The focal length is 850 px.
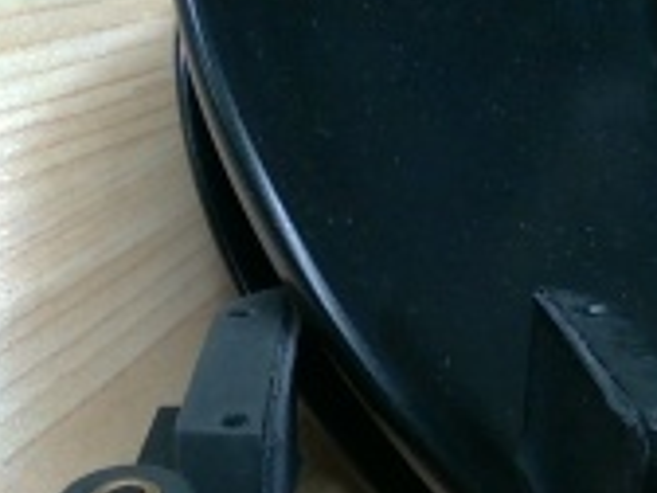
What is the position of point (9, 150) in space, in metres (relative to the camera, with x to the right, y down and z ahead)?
(-0.056, -0.017, 0.153)

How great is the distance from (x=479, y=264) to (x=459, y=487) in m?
0.09

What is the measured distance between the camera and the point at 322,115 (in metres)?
0.15

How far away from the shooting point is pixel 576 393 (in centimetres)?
8.7

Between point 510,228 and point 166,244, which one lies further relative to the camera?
point 510,228

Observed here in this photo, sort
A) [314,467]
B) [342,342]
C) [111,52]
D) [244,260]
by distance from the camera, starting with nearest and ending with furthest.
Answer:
[342,342], [244,260], [314,467], [111,52]

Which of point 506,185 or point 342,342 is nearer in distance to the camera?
point 342,342

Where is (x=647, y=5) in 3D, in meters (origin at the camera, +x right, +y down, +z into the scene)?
(0.085, -0.064, 0.229)

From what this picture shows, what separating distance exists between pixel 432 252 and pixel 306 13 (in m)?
0.05

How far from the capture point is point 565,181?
0.653 feet

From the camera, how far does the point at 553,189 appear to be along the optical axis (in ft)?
0.64

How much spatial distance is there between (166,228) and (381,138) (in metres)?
0.04

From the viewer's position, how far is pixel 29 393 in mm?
133

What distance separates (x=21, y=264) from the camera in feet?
0.47

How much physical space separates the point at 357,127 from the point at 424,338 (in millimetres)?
45

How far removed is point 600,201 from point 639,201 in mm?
13

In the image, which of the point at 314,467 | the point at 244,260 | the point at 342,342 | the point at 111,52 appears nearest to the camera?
the point at 342,342

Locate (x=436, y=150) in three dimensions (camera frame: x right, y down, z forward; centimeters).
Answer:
(2.2, -2.0, 17.8)

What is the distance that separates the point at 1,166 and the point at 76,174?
0.01m

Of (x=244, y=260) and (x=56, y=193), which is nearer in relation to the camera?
(x=244, y=260)

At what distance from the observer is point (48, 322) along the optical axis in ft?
0.46

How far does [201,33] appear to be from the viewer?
103 millimetres

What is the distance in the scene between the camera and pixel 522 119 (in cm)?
19.9
